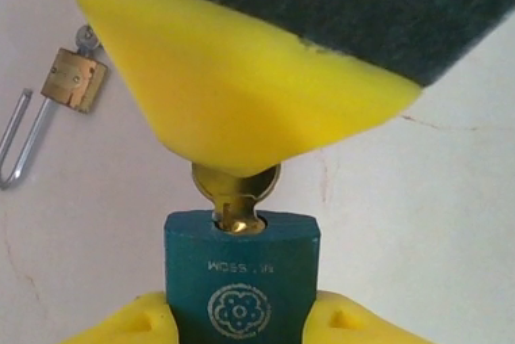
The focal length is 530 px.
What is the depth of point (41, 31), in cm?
28.9
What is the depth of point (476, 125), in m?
0.19
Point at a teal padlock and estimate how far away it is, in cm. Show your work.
Pixel: (241, 290)
Edge pixels: (167, 291), (315, 294)
Size in pixels = sqrt((315 - 167)^2 + (294 - 291)^2) = 148 px
True size: about 2.4 cm
Depth = focal length * true size / size in pixels = 530 * 2.4 / 148 = 8.6 cm
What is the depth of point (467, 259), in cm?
18.0
